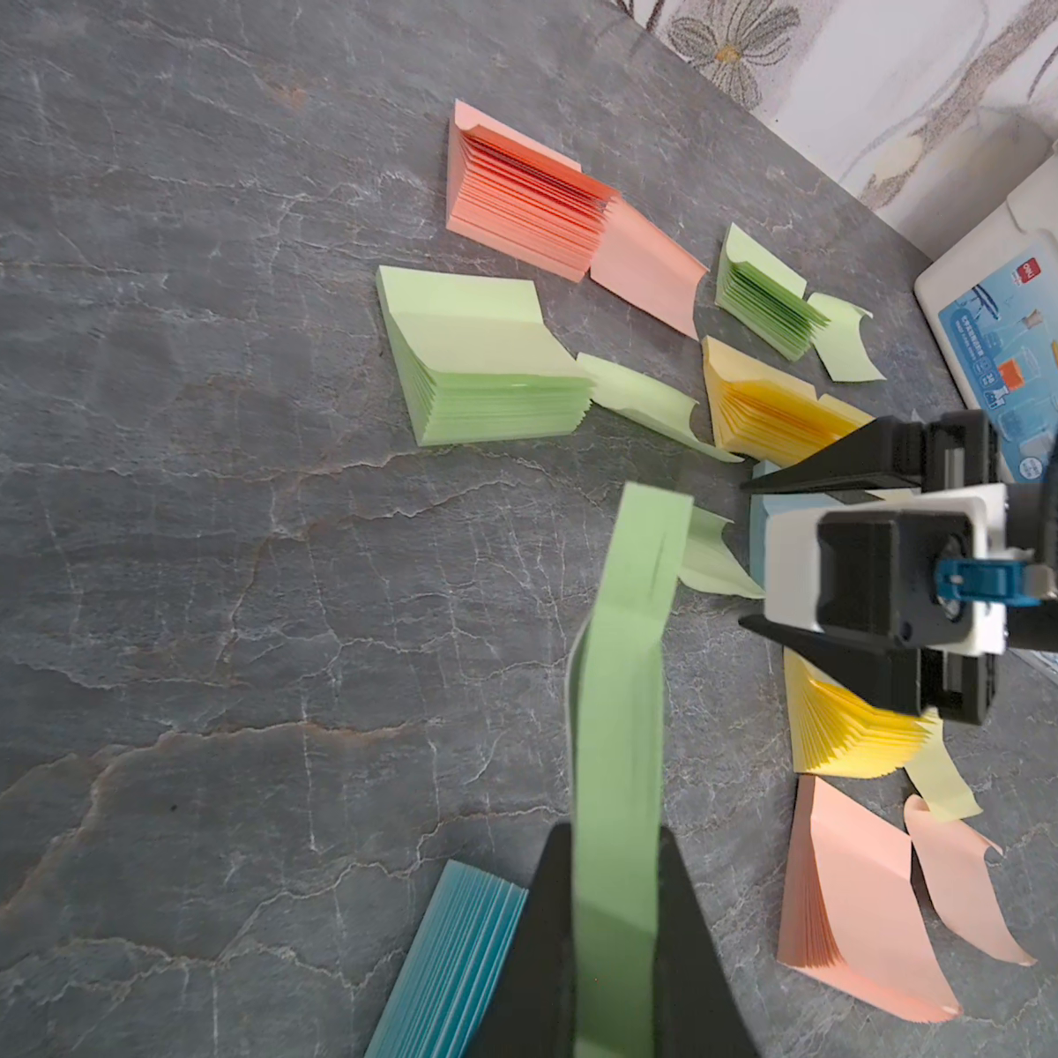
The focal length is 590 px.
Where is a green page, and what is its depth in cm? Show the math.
Position in the image: (623, 853)
Edge pixels: (572, 767), (662, 774)
Size in pixels = sqrt((662 - 572)^2 + (774 - 767)^2) = 90 px
Physical size ≈ 1.2 cm
Depth = focal length * physical size / size in pixels = 590 * 1.2 / 90 = 7.9 cm
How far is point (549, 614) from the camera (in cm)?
25.1
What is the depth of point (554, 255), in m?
0.314
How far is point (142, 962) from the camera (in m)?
0.152
